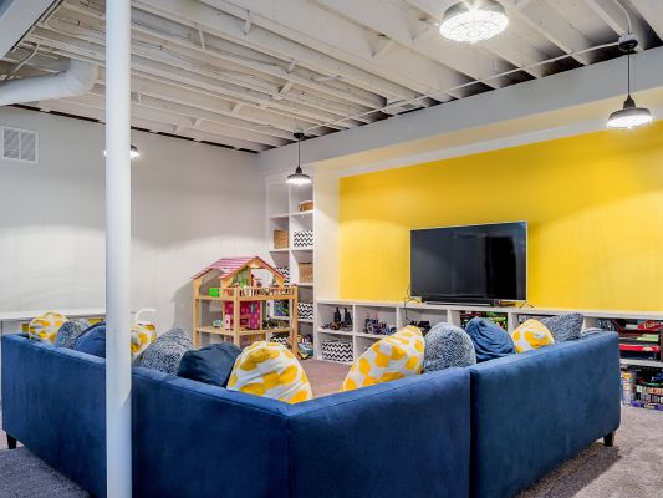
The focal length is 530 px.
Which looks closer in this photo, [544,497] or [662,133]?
[544,497]

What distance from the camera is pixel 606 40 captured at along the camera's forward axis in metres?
3.99

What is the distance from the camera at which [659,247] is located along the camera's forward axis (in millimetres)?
4393

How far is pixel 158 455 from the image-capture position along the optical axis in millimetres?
2082

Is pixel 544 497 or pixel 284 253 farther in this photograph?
pixel 284 253

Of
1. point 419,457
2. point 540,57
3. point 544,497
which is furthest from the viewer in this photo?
point 540,57

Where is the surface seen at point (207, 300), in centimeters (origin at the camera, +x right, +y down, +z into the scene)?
(-157, 65, 676)

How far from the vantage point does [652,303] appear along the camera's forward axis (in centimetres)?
441

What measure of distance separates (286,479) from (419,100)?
13.6ft

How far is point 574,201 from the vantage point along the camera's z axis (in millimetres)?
4900

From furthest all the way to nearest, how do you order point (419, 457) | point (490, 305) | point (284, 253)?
1. point (284, 253)
2. point (490, 305)
3. point (419, 457)

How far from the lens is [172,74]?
4.40 metres

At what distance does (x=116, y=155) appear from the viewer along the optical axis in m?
2.19

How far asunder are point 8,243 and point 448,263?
4358mm

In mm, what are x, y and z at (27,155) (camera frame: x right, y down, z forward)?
(-3045, -943, 5429)

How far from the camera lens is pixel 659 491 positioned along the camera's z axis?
2622 mm

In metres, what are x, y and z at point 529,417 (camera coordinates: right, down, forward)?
(0.91, 0.77, 2.43)

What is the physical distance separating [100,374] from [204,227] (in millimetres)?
4571

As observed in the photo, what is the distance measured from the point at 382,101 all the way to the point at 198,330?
3.31 metres

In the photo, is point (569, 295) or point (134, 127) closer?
point (569, 295)

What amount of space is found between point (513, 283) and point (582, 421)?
7.18ft

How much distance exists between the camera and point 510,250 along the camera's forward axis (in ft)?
16.3

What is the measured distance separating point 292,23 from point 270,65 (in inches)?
31.0
